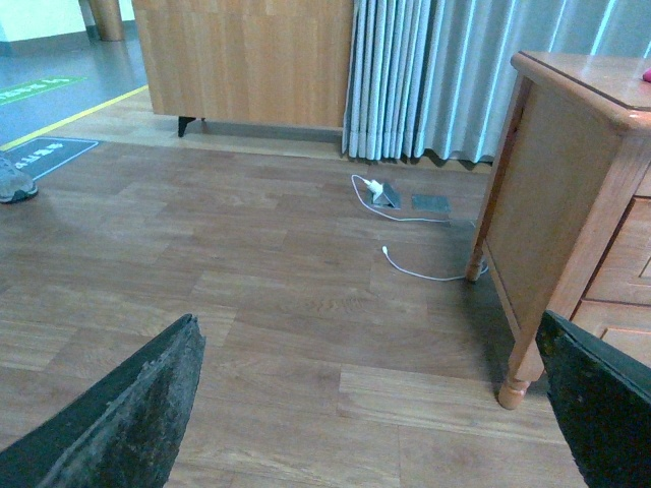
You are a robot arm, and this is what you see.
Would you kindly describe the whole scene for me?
This is an indoor space seen from low down, with a wooden cabinet on short legs at the right and pale blue curtains hanging in the background beside a wooden panel. A white cable with a plug lies near a floor outlet in the middle, and part of a shoe shows at the left edge. Two dark gripper fingers reach in from the bottom corners.
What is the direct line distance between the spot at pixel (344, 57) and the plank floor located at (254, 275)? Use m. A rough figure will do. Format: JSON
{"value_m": 1.0}
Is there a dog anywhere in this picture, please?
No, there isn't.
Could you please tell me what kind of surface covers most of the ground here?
Brown wood-look plank flooring.
